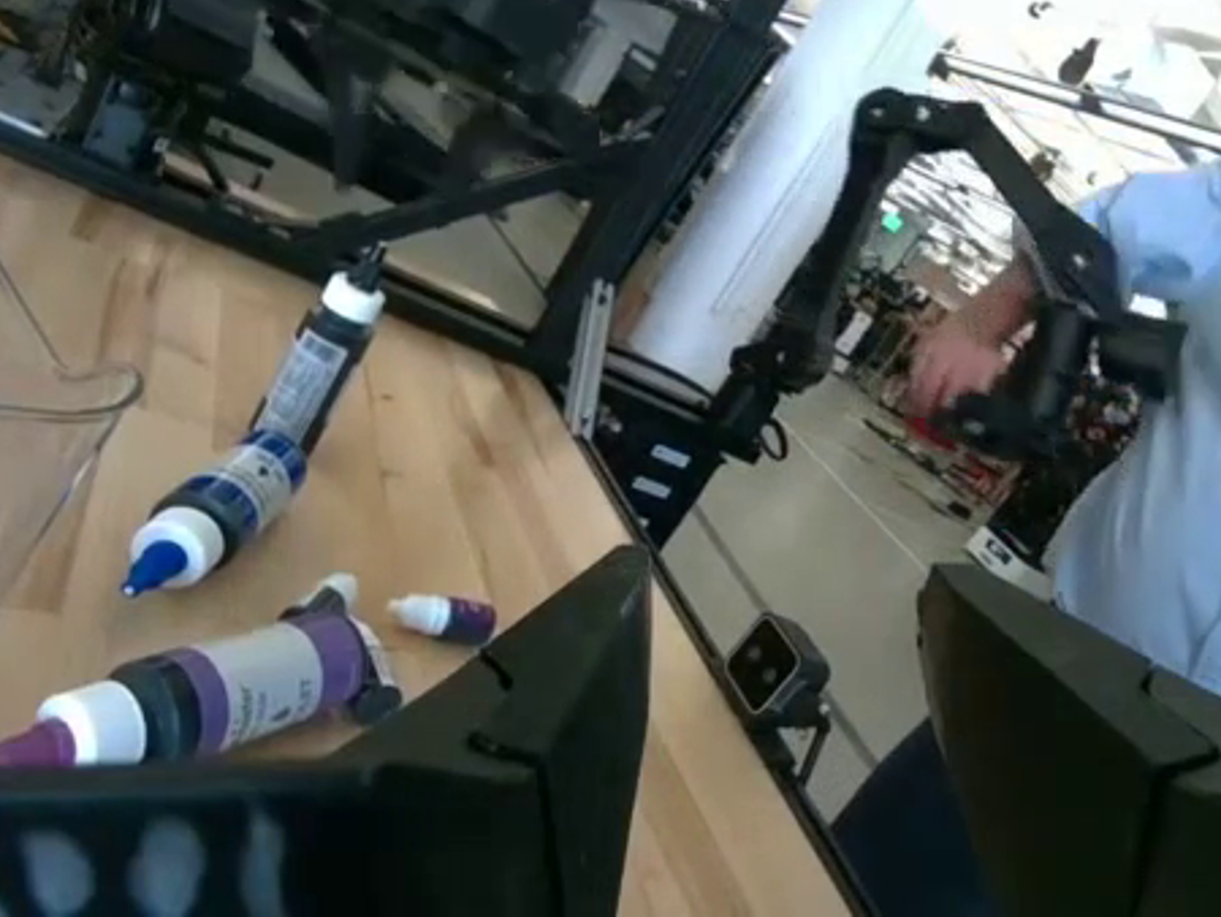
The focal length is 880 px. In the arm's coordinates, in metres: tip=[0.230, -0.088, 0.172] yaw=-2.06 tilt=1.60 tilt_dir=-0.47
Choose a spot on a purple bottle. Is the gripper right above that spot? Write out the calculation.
Purple bottle: pixel (221, 687)
Spot straight below the gripper: below the image
Offset right in the image ~ -0.078 m
Offset up in the image ~ 0.130 m
Image right, in the arm's axes = (cos(yaw), sin(yaw)) = (cos(-2.06), sin(-2.06)) = (-0.470, -0.883)
Image up, in the arm's axes = (-sin(yaw), cos(yaw)) = (0.883, -0.470)
Move = offset right * image right + offset up * image up = -0.078 * (-0.470, -0.883) + 0.130 * (0.883, -0.470) = (0.151, 0.008) m
Goal = tip + move = (0.230, -0.088) + (0.151, 0.008) = (0.381, -0.080) m
Length of the move = sqrt(0.151**2 + 0.008**2) = 0.151 m
Lined up (within 0.02 m)? 0.151 >= 0.02, so no
